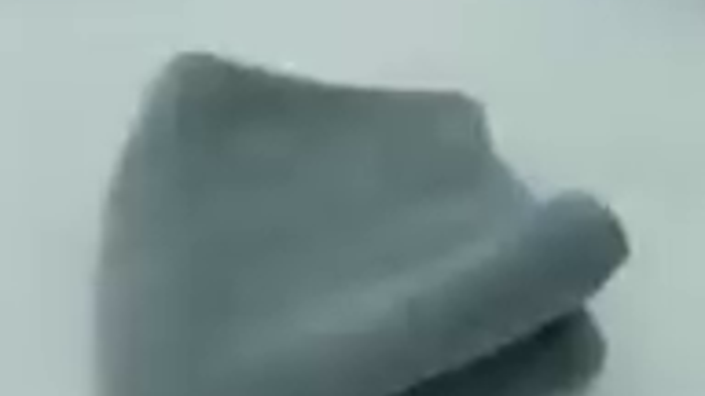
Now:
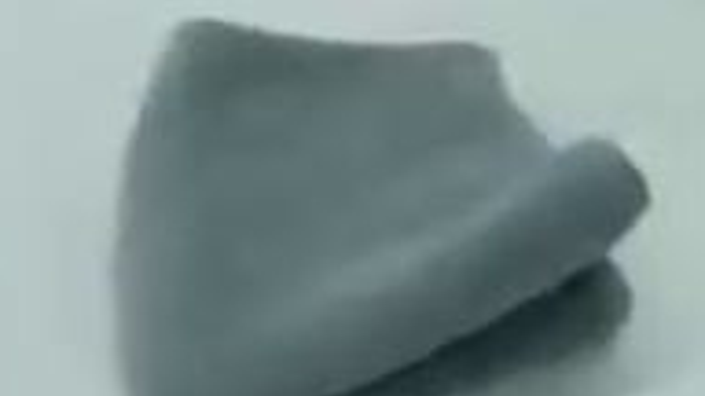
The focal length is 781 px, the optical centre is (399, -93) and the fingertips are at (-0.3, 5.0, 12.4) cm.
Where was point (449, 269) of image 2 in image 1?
[430, 310]
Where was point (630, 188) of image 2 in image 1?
[610, 240]
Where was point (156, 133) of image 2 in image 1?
[145, 162]
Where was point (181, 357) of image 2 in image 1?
[162, 382]
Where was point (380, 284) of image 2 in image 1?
[360, 321]
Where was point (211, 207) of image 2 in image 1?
[198, 236]
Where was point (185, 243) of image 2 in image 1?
[171, 271]
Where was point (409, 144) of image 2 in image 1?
[393, 187]
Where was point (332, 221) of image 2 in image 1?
[315, 257]
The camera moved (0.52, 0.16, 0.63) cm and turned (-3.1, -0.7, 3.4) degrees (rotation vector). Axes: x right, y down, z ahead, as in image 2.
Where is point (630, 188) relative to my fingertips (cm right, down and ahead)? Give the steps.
Match in image 1: (610, 240)
Lens distortion: too large to triangulate
Depth by eye: about 23.7 cm
Right of the camera: about 7.6 cm
Down from the camera: about 9.3 cm
From the fingertips = (right, down, depth) - fingertips = (7.6, 9.3, 23.7) - (-0.3, 5.0, 12.4) = (7.9, 4.3, 11.3) cm
Between the fingers? no
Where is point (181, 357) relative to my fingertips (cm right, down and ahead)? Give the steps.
Match in image 1: (162, 382)
Lens distortion: significant, but it mostly cancels in the depth
Without the rotation = (162, 382) rotated by (3.1, 0.7, -3.4) degrees = (206, 337)
Shift in x = 206 - 181 = 25 px
Pixels from centre = 206 - 399 = -193 px
Depth = (focal length * move right - pixels from centre * move ahead) / shift = (781 * 0.52 - (-193) * 0.63) / 25 = (406.12 - (-121.59)) / 25 = 527.71 / 25 = 21.1 cm
Right of the camera: about -6.9 cm
Down from the camera: about 14.3 cm
From the fingertips = (right, down, depth) - fingertips = (-6.9, 14.3, 21.1) - (-0.3, 5.0, 12.4) = (-6.6, 9.3, 8.7) cm
Between the fingers? no
